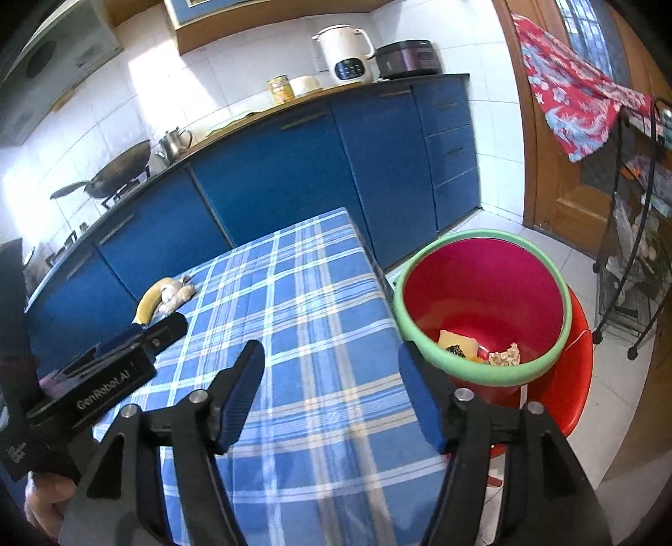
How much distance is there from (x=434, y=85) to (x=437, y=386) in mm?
1183

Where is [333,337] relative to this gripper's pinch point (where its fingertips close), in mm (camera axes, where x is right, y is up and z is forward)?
(-2, -28, 146)

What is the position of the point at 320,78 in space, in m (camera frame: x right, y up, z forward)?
(-0.070, 1.035, 1.045)

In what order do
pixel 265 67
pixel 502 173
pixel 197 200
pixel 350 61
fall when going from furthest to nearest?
1. pixel 502 173
2. pixel 265 67
3. pixel 350 61
4. pixel 197 200

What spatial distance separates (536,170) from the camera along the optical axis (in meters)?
0.831

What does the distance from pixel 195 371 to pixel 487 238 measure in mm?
469

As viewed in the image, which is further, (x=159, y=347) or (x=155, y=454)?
(x=159, y=347)

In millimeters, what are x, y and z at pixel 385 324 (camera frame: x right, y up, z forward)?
(54, -49, 265)

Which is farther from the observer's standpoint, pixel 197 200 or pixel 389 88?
pixel 389 88

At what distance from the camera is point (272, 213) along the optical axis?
2.538 feet

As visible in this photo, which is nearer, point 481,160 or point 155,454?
point 155,454

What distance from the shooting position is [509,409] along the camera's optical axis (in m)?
0.066

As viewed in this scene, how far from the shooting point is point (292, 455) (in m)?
0.183

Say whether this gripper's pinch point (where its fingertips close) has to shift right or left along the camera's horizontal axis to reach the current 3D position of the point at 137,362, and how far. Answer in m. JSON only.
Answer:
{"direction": "left", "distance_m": 0.098}

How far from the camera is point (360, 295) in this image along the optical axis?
0.312 meters

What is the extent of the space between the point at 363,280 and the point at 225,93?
3.799 feet

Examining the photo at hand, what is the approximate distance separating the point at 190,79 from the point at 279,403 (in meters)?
1.305

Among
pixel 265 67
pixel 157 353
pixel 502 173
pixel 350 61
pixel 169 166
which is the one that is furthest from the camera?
pixel 502 173

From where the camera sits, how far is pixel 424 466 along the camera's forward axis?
0.146 metres

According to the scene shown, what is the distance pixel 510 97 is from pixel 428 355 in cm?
121.3

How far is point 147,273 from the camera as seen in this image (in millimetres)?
645

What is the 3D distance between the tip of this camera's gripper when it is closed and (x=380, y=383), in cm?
11.3

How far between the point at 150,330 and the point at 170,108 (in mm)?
1207

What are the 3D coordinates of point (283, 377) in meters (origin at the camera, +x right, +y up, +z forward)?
(-0.053, -0.104, 0.254)

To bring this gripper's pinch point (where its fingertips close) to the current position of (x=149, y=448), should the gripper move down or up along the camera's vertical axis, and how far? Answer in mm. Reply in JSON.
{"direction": "down", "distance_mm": 21}

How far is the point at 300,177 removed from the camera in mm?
761

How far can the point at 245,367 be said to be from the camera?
95 mm
